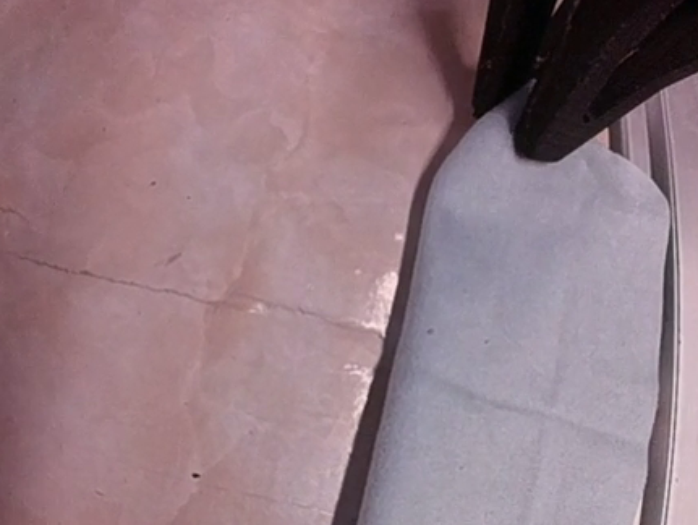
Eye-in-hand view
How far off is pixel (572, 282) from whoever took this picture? 125 mm
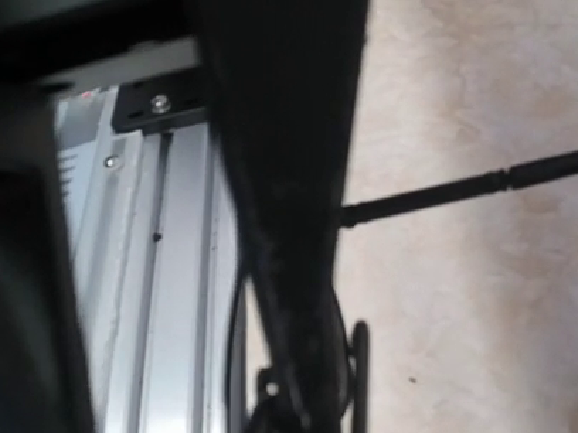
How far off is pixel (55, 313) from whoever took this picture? 118 mm
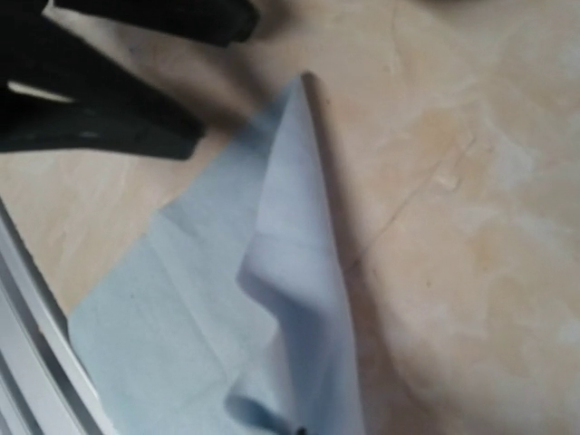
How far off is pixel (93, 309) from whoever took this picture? 172 mm
